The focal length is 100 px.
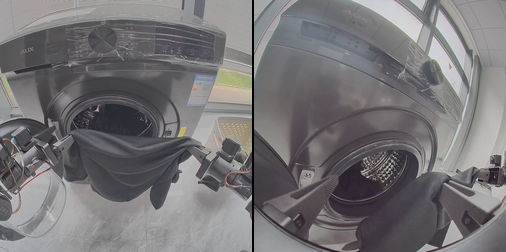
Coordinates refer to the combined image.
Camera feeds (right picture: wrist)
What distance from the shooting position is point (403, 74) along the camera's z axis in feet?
0.495

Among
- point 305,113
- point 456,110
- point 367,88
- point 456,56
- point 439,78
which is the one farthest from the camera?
point 456,56

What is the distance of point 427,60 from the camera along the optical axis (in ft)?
0.571

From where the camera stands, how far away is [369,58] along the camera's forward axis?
12.2 centimetres

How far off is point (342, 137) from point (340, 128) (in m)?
0.015

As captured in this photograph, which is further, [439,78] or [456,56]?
[456,56]

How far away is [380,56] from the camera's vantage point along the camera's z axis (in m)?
0.125

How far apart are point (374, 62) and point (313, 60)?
0.277ft

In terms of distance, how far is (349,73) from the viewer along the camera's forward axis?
119 mm

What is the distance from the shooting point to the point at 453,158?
5.458 feet

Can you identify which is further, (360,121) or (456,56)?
(456,56)

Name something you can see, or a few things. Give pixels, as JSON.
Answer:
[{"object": "cloth", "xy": [410, 215]}]

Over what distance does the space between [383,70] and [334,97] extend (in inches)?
3.30

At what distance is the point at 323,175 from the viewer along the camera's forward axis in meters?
0.149

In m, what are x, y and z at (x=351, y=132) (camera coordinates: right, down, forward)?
(-0.047, 0.011, 0.154)

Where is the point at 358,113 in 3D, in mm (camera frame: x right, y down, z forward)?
(-33, -20, 146)

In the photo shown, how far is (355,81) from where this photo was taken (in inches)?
4.97

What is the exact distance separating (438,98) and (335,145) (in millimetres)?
248
